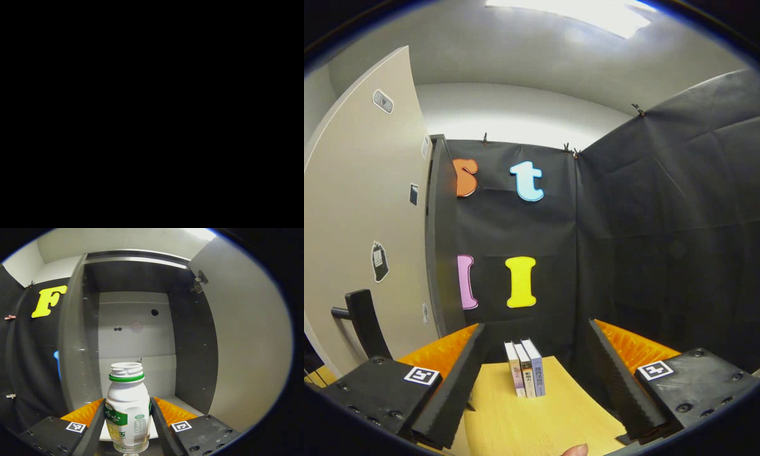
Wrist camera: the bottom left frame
How far from the camera would you say the bottle @ [127, 409] is? Use mm.

90 mm.

Which object has the greater depth, the spot at [152, 344] or the spot at [155, 419]?

The spot at [152, 344].

Measure how far the spot at [152, 344] and the open cabinet @ [195, 359] are from each other. Use mm.

213 mm.

what is distance of the open cabinet @ [195, 359] to the camera
Use mm.

384 mm.

